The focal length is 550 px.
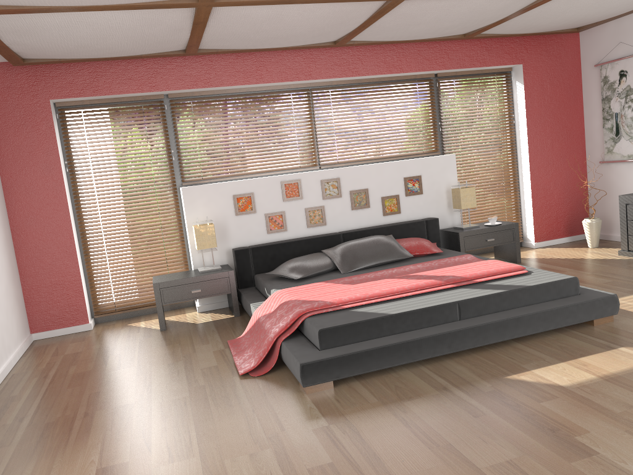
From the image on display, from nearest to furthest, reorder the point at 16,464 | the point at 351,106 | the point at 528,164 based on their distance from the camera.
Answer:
the point at 16,464 → the point at 351,106 → the point at 528,164

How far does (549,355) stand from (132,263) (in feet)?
12.5

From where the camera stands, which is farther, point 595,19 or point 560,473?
point 595,19

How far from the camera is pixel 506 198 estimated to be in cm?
647

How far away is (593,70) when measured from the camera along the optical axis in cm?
621

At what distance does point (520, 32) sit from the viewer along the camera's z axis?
567 cm

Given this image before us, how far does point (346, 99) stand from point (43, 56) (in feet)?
9.42

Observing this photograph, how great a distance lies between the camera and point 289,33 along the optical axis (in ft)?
14.3

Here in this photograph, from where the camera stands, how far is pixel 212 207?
205 inches

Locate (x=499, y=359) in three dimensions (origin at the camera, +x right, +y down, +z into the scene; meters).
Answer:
(1.08, 0.72, 3.23)

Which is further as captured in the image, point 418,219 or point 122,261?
point 418,219

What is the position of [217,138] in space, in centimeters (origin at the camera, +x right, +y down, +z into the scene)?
(-99, -99, 550)

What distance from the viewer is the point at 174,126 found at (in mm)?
5322

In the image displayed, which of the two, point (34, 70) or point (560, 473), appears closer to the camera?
point (560, 473)

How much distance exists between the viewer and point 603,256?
5.57 meters

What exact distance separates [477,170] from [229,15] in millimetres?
3558

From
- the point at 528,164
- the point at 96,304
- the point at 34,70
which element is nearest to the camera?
the point at 34,70

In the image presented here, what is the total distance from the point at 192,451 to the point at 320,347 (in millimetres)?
942

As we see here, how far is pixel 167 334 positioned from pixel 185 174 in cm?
163

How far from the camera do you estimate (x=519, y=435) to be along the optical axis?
2.37m

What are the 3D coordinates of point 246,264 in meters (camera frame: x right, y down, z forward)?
(-0.66, 0.25, 5.17)

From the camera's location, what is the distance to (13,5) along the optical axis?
126 inches

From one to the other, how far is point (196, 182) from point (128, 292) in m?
1.25
